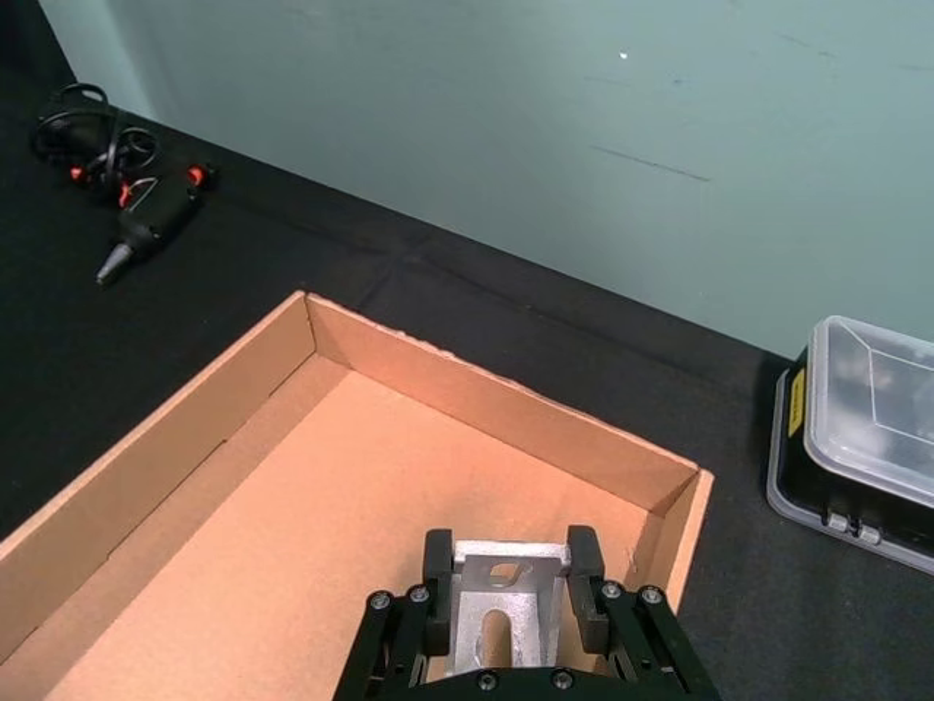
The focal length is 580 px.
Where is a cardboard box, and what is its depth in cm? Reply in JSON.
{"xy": [206, 568], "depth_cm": 22.1}
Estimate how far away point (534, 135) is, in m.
0.610
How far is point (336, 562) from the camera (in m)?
0.227
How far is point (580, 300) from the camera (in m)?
0.347
